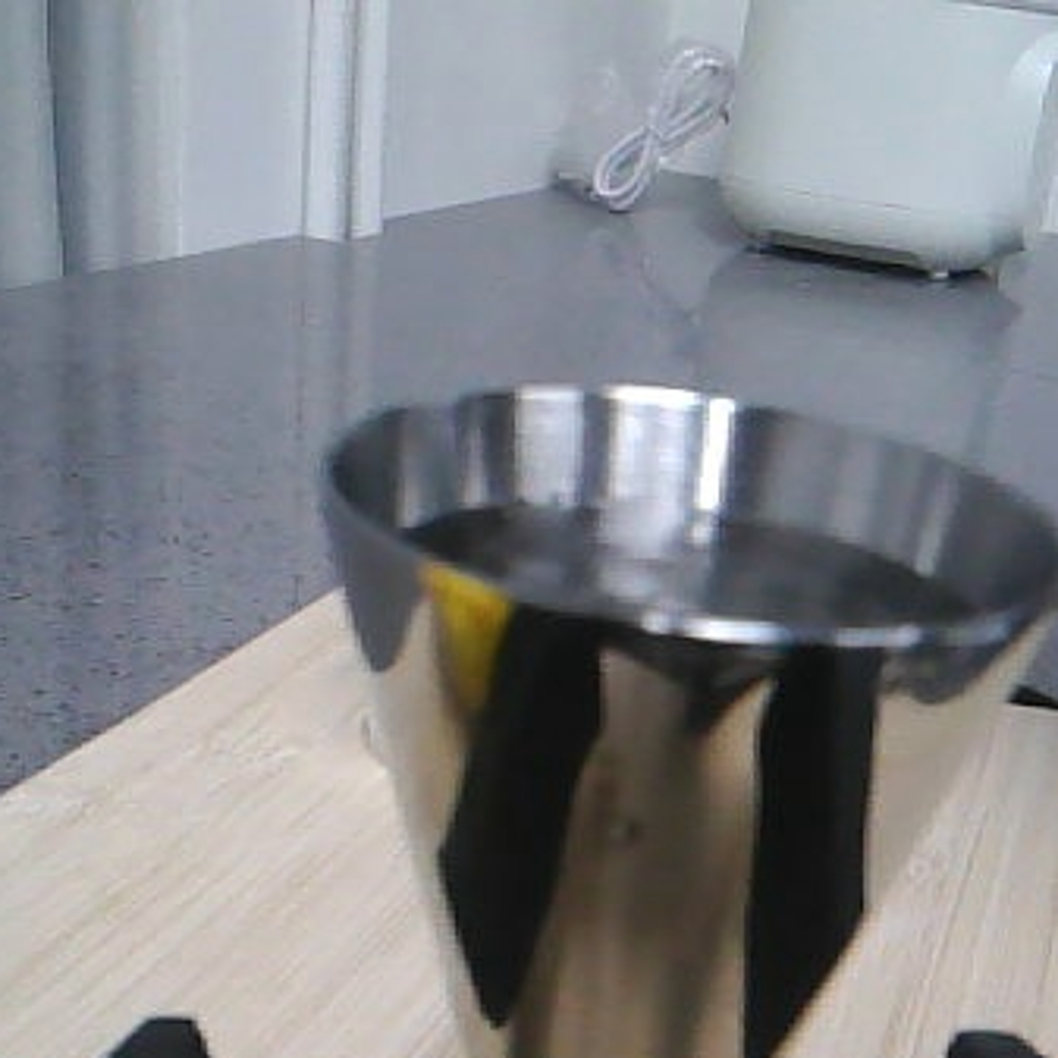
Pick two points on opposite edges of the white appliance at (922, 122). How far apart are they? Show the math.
True size: about 20.1 cm
Edges: (737, 91), (1053, 144)
Size in pixels = sqrt((1053 - 737)^2 + (144 - 91)^2) = 320 px
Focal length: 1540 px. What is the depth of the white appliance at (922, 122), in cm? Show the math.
Distance from the camera = focal length * true size / size in pixels = 1540 * 20.1 / 320 = 96.7 cm
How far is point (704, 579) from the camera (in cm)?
10.3
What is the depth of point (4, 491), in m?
0.467
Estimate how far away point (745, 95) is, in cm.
100.0
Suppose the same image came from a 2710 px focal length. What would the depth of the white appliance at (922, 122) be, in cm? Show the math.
Distance from the camera = focal length * true size / size in pixels = 2710 * 20.1 / 320 = 170.2 cm
